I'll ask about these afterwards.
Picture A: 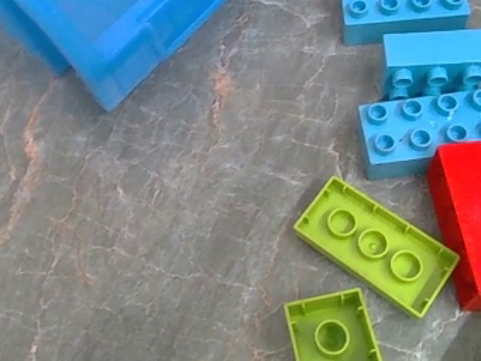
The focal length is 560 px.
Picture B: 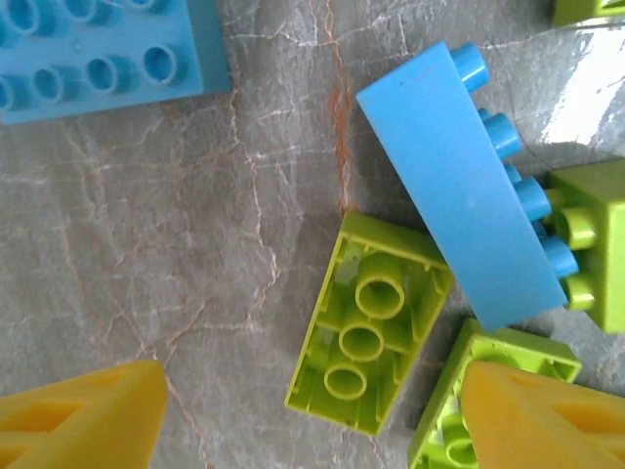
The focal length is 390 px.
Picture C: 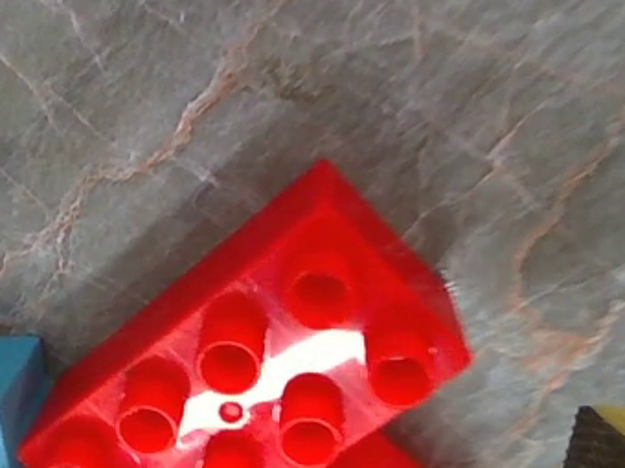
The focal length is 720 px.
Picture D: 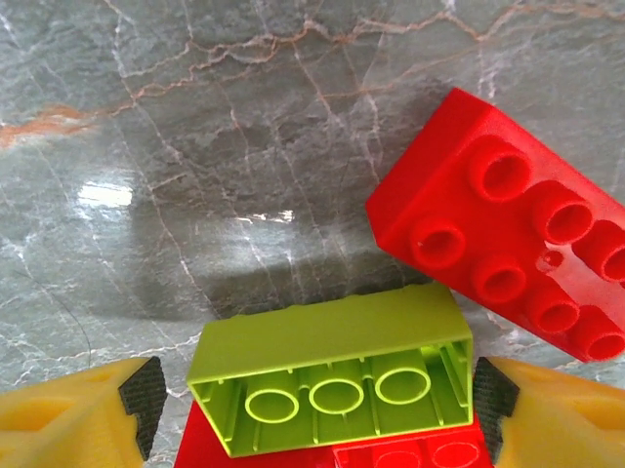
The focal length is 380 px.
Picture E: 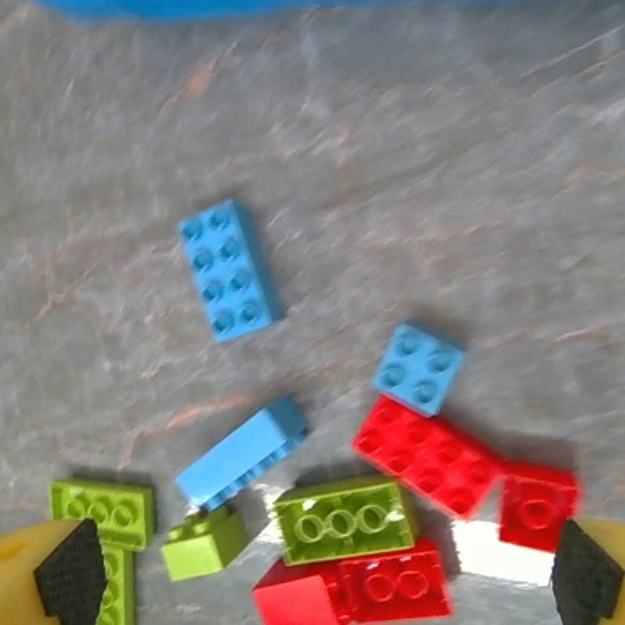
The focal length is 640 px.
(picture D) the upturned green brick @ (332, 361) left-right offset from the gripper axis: right 0.003m
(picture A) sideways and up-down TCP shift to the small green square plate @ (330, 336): right 0.046m; down 0.110m
